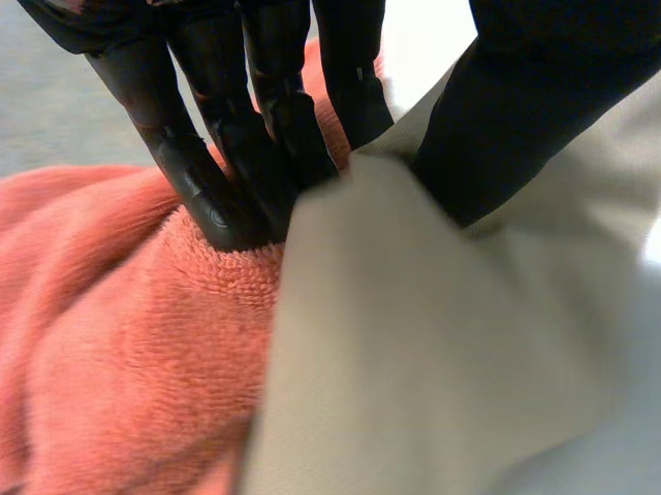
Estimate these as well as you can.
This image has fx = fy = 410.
How far is the spot at (29, 74) from where the picture was taken? (Unit: meters) No need to be exact. Answer in a sentence.
The camera is separated from the spot at (29, 74) by 0.47 m.
what depth is the spot at (56, 111) at
(Unit: meters) No need to be exact. Answer in a sentence.
From where the picture was taken, the spot at (56, 111) is about 0.49 m away.
Give me the depth of the spot at (111, 162). (Unit: meters) No need to be exact. Answer in a sentence.
The picture puts the spot at (111, 162) at a depth of 0.52 m.
For the log: distance between the spot at (56, 111) and the spot at (42, 88)? (Unit: meters) No need to be exact. Answer in a sentence.
The distance separating the spot at (56, 111) and the spot at (42, 88) is roughly 0.03 m.
How far back from the lens is the spot at (42, 88)? (Unit: meters) No need to be exact. Answer in a sentence.
The camera is separated from the spot at (42, 88) by 0.48 m.
How far into the scene is the spot at (90, 86), counting from the camera? (Unit: meters) No need to be exact. Answer in a sentence.
The estimated depth of the spot at (90, 86) from the camera is 0.49 m.
i need the depth for the spot at (10, 143)
(Unit: meters) No need to be exact. Answer in a sentence.
The distance between the camera and the spot at (10, 143) comes out to 0.48 m.
What distance is the spot at (17, 139) from the camera at? (Unit: meters) No need to be exact. Answer in a sentence.
The distance between the lens and the spot at (17, 139) is 0.48 m.
